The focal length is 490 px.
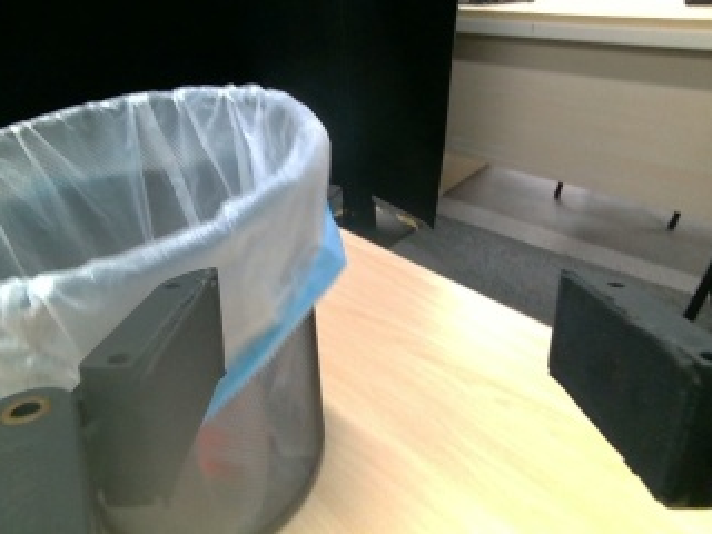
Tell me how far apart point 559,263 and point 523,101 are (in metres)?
0.560

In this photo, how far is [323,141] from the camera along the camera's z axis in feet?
0.808

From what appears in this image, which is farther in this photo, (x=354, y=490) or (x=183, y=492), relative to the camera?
(x=354, y=490)

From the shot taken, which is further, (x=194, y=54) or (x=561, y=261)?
(x=561, y=261)

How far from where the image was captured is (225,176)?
1.193 feet

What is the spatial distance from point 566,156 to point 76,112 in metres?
1.562

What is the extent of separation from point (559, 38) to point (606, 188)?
1.585ft

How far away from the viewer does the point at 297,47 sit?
1381 mm

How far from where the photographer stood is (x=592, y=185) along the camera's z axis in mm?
1586

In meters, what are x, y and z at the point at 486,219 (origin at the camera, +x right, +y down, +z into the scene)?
(0.519, -0.191, 1.947)

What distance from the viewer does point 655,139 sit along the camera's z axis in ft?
4.573

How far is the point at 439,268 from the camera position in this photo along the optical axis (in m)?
1.718

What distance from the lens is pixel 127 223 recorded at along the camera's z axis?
37.8 cm

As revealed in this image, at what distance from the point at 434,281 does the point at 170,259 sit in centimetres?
43.9

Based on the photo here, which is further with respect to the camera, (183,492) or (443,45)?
(443,45)

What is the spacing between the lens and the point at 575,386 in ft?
0.313

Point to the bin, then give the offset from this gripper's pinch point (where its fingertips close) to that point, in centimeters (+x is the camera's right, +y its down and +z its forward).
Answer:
(94,268), offset (-9.8, -0.6, 5.5)

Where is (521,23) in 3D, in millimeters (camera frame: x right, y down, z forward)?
(503, -742, 1475)
